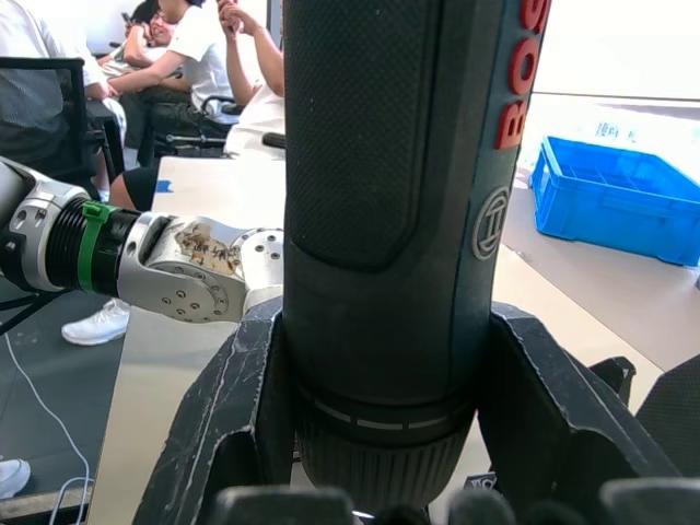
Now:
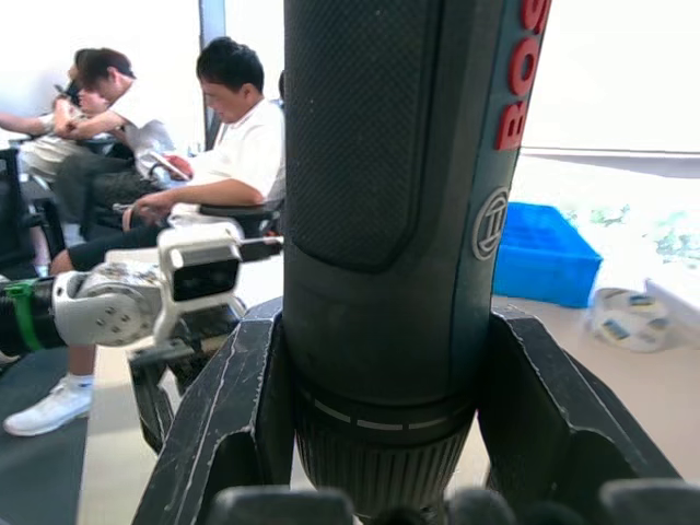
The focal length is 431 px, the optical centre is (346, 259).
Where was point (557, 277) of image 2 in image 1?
[664, 226]
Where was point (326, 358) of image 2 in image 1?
on the gripper
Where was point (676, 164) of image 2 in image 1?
out of view
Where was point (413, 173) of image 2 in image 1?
on the gripper
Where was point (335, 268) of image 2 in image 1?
on the gripper
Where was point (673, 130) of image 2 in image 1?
out of view
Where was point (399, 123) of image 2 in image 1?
on the gripper
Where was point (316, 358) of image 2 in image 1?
on the gripper
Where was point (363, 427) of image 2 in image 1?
on the gripper
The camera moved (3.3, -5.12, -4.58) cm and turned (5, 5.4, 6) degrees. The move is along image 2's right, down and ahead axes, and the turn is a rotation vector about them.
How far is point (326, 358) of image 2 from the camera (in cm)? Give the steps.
Same point in image 1: it moves with the camera, so can't triangulate
Depth: about 7.1 cm
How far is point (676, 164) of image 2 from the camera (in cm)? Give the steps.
Same point in image 1: out of view, so can't triangulate
Depth: about 85.7 cm
